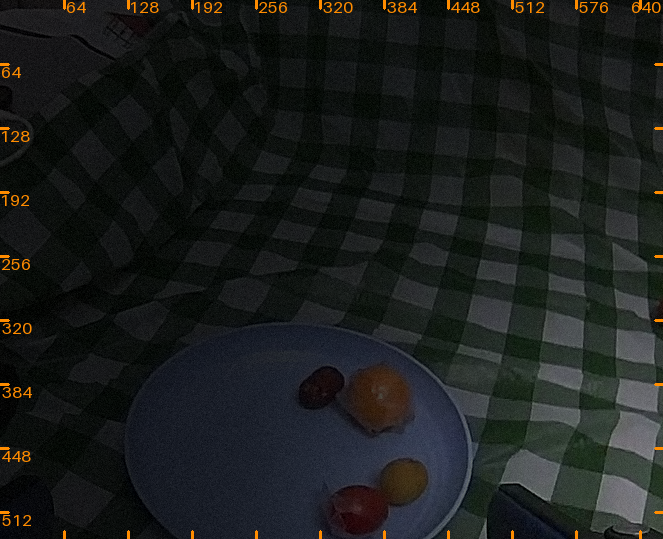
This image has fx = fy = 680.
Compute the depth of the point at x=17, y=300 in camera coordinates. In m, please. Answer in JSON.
{"value_m": 0.392}

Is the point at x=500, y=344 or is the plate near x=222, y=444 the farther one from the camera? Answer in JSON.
{"value": "point at x=500, y=344"}

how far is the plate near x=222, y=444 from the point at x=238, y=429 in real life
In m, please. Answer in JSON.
{"value_m": 0.015}

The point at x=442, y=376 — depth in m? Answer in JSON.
{"value_m": 0.452}

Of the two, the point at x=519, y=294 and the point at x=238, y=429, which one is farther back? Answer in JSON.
{"value": "point at x=519, y=294"}

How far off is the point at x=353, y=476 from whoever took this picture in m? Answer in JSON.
{"value_m": 0.378}

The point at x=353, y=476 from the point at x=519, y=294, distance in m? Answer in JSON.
{"value_m": 0.240}

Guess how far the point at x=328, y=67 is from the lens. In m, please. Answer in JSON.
{"value_m": 0.702}

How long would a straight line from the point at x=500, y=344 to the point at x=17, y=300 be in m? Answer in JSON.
{"value_m": 0.341}

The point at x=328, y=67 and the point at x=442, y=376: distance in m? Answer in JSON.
{"value_m": 0.388}

